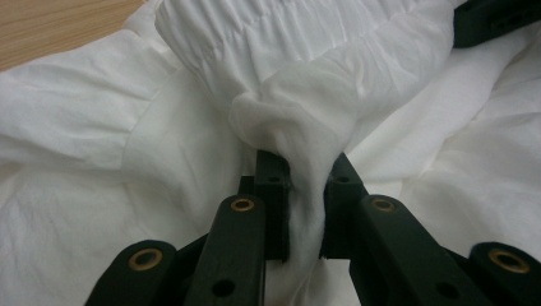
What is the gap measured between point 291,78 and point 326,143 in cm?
2.6

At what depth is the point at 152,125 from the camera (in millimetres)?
115

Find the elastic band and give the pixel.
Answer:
(255, 35)

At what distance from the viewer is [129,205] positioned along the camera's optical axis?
10.8 cm

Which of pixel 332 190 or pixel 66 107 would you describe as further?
pixel 66 107

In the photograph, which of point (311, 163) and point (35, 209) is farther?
point (35, 209)

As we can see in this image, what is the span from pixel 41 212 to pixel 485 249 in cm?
13.9

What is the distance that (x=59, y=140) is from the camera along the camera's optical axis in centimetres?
10.5

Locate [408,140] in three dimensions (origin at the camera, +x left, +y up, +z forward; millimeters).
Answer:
(-65, 6, 129)

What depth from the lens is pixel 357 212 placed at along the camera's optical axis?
0.231 ft

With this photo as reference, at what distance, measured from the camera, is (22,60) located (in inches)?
6.11

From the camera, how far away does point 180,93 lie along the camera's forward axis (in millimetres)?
129

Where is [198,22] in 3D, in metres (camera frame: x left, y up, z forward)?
(0.026, 0.047, 0.100)

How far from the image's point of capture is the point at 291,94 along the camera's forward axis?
0.091 metres

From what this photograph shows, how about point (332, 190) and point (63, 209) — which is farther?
point (63, 209)

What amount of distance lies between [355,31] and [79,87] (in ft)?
0.402

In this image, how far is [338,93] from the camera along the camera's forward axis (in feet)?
0.301

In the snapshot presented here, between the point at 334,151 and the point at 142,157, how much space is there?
7.2 centimetres
